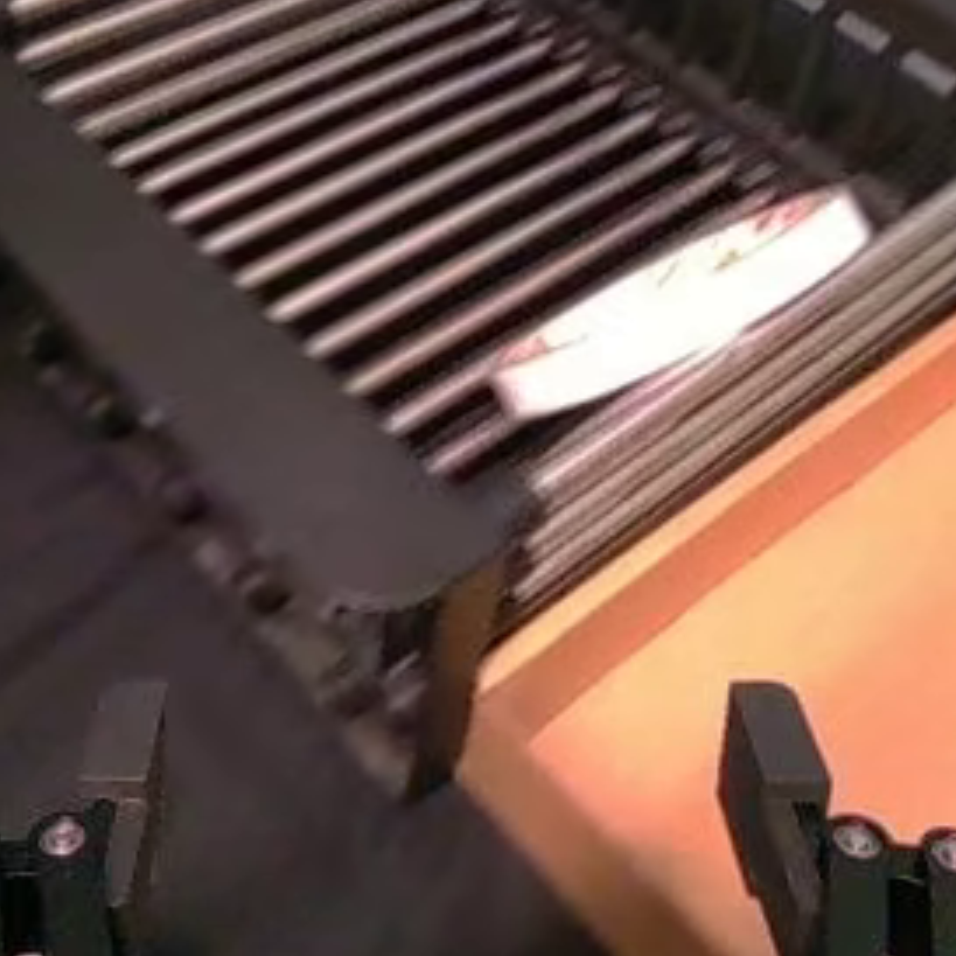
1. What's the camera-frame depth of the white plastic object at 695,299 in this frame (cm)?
From where the picture was taken, the white plastic object at 695,299 is about 28.7cm away.
